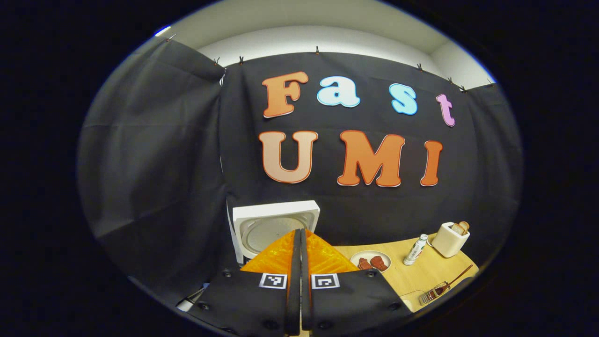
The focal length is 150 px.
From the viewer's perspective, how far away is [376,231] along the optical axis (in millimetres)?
722

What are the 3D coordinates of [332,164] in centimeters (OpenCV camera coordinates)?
(16.2, -2.4, 75.4)

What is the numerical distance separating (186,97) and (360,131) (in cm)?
97.1

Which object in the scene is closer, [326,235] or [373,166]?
[373,166]

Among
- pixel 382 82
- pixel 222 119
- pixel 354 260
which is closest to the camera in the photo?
pixel 354 260

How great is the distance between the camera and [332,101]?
2.383ft

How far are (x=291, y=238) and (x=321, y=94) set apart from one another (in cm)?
82.5

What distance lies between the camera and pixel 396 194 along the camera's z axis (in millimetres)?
690

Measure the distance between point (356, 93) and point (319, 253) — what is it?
34.15 inches

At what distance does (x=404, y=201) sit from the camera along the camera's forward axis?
0.68 meters

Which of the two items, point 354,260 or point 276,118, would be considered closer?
point 354,260

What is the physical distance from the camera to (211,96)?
0.75 m

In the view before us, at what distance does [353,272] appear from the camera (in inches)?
2.56

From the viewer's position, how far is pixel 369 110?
69.0 cm

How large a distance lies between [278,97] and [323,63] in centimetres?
39.0

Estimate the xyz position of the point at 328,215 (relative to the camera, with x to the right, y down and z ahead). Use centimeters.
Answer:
(15.5, 28.7, 77.6)

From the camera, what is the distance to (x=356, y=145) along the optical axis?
71.8 cm
